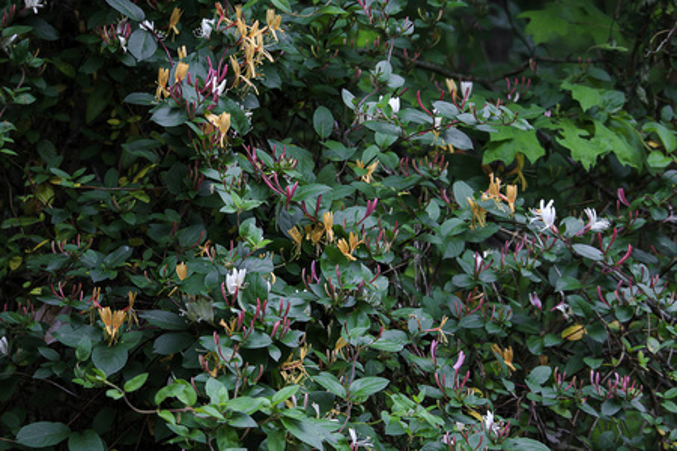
Question: Can you tell how far the green leaf @ (513,145) is from the camera?
(A) 70 cm
(B) 153 cm
Answer: B

